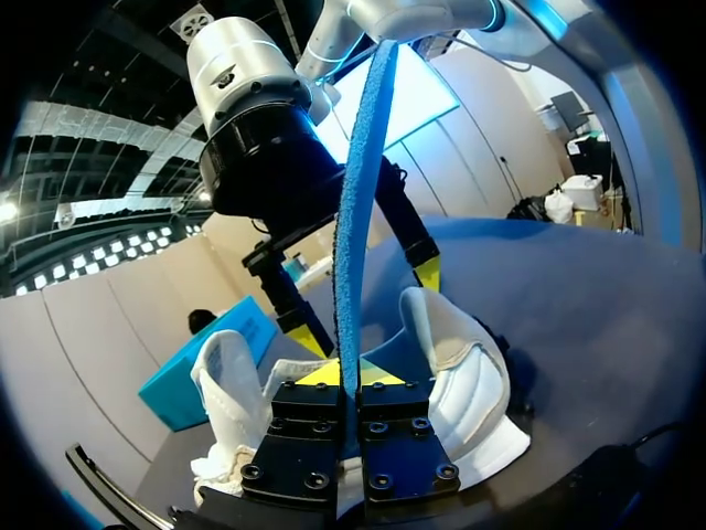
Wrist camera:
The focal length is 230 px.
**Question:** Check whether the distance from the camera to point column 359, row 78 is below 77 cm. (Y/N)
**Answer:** N

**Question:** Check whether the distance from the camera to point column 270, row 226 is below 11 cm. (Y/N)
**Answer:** N

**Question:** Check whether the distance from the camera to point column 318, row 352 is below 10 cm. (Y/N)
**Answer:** N

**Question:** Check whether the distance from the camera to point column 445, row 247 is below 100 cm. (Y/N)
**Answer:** Y

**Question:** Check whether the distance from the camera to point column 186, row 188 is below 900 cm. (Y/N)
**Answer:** Y

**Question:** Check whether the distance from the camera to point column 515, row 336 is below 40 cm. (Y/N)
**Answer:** Y

